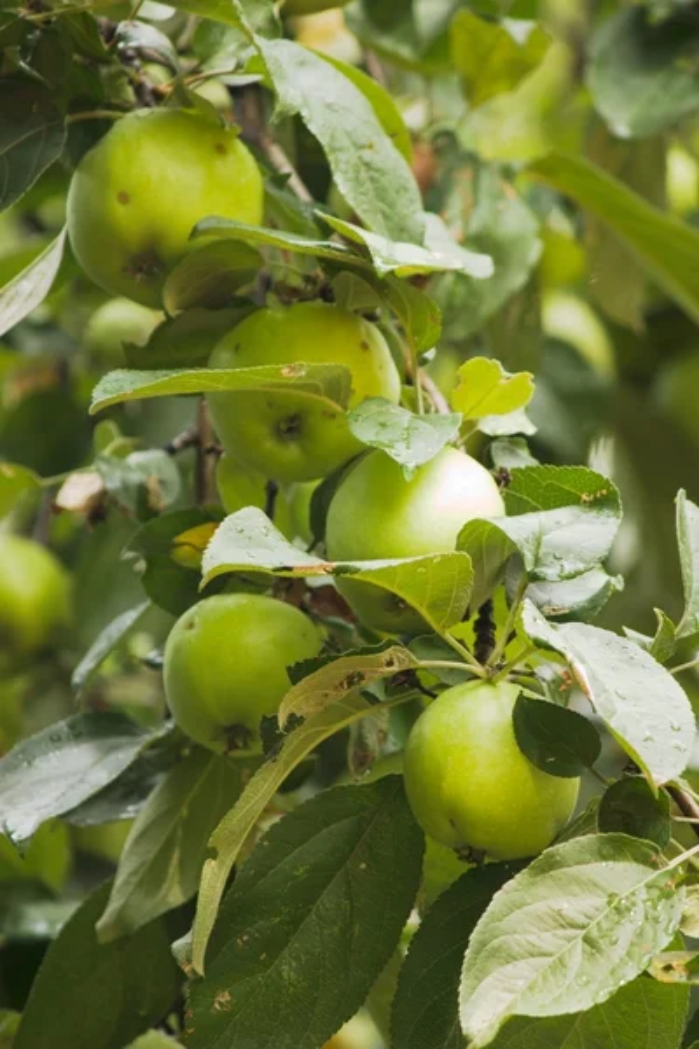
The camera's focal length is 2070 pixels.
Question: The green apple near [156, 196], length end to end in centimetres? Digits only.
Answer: 7.2

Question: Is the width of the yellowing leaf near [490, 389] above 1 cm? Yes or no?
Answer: yes

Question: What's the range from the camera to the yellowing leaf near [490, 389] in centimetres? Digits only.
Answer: 72.3

